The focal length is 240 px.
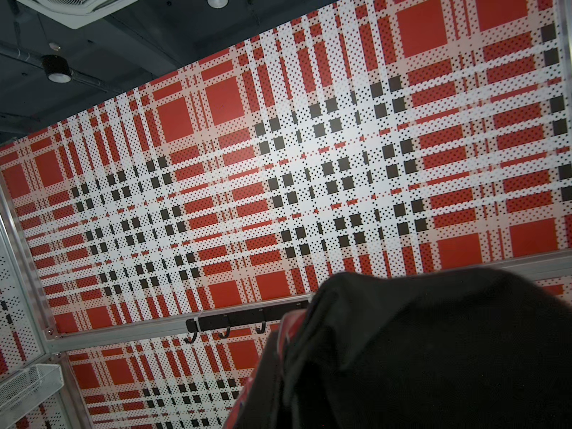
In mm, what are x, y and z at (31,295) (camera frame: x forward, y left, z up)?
(632, 659, -197)

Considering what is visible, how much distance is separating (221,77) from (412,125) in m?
0.364

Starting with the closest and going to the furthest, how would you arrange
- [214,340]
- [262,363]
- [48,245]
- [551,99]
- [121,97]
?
1. [262,363]
2. [551,99]
3. [121,97]
4. [214,340]
5. [48,245]

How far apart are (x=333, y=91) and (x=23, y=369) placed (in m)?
0.918

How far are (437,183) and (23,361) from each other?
1.020 m

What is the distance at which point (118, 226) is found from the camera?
0.566 metres

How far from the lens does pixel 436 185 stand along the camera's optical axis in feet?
1.386

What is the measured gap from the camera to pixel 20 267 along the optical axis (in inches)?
24.29

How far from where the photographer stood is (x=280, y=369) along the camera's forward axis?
0.075 metres

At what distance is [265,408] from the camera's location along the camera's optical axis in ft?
0.204

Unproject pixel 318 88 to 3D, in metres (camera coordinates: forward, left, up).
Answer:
(0.432, -0.059, 0.214)

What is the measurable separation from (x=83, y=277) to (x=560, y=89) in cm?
102.4

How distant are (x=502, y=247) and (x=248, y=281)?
0.482 m

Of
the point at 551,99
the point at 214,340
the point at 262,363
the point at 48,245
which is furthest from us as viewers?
the point at 48,245

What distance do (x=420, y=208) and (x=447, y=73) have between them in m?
0.214

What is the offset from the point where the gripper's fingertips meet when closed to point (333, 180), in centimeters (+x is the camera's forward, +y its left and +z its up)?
(35.9, -9.1, 10.9)

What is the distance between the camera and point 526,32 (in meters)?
0.363

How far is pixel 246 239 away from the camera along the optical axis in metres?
0.511

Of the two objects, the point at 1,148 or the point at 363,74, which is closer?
the point at 363,74

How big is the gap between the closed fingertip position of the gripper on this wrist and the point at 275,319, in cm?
42.9

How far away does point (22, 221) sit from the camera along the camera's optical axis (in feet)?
2.041

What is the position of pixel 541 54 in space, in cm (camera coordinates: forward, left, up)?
(36.4, -39.7, 23.3)

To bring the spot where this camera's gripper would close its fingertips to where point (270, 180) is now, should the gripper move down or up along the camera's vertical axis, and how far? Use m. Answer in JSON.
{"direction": "up", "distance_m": 0.113}

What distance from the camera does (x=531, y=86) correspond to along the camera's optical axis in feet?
1.223

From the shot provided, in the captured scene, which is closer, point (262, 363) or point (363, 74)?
point (262, 363)

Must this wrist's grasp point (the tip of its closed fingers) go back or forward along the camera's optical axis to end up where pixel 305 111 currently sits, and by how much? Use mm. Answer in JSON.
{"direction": "forward", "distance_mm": 347}

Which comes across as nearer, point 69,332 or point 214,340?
point 214,340
